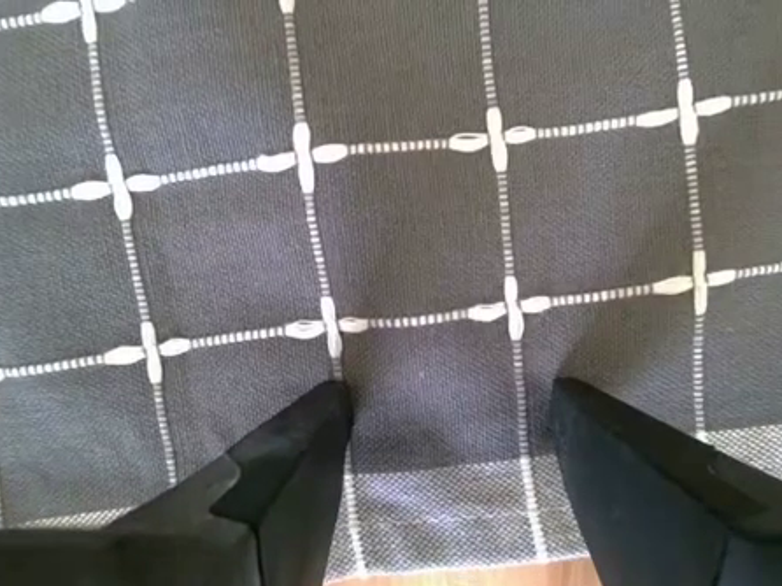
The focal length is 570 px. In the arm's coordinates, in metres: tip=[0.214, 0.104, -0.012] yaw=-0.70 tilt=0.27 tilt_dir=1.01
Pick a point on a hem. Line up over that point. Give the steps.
Hem: at (433, 495)
Spot straight below the gripper: (449, 413)
Error right in the image ≈ -0.003 m
Error up in the image ≈ -0.015 m
Image right, in the arm's axes = (cos(yaw), sin(yaw)) = (cos(-0.70), sin(-0.70)) = (0.765, -0.644)
Image up, in the arm's axes = (-sin(yaw), cos(yaw)) = (0.644, 0.765)
Move = error right * image right + error up * image up = -0.003 * (0.765, -0.644) + (-0.015) * (0.644, 0.765) = (-0.012, -0.010) m
New position = tip + move = (0.214, 0.104) + (-0.012, -0.010) = (0.202, 0.094) m
Length of the move = sqrt((-0.012)^2 + (-0.010)^2) = 0.016 m
Lined up already (within 0.02 m)? 0.016 < 0.02, so yes
